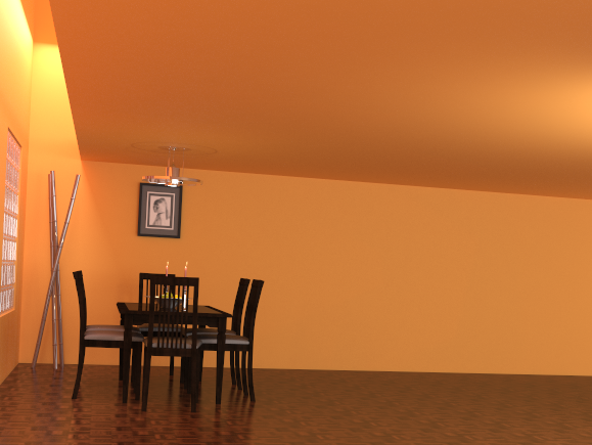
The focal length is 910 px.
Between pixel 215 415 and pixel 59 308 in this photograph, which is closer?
pixel 215 415

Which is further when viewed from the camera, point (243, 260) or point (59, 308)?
point (243, 260)

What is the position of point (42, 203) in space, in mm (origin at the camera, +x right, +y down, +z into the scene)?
(-2105, -155, 7676)

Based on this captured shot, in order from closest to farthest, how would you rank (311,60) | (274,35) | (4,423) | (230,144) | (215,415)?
(274,35), (311,60), (4,423), (215,415), (230,144)

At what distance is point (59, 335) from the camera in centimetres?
742

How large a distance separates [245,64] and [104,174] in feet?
13.7

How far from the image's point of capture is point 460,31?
3.16 metres

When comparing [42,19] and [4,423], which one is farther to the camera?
[42,19]

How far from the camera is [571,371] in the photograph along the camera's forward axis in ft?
28.3

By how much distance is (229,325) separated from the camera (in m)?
7.95

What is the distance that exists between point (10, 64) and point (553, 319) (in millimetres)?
5386

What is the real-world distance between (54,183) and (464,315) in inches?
151

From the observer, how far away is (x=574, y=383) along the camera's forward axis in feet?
26.0

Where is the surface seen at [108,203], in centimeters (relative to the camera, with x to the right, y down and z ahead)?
(-158, -16, 778)

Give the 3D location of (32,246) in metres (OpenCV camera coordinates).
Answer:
(-2.19, 0.20, 7.64)

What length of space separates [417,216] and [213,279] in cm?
197

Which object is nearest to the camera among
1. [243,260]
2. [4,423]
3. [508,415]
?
[4,423]

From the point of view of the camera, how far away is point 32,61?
7680 mm

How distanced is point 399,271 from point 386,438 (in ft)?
12.0

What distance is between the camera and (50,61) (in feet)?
25.4

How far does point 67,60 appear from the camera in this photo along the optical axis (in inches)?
157

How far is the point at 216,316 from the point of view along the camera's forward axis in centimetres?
570

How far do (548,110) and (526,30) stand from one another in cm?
145
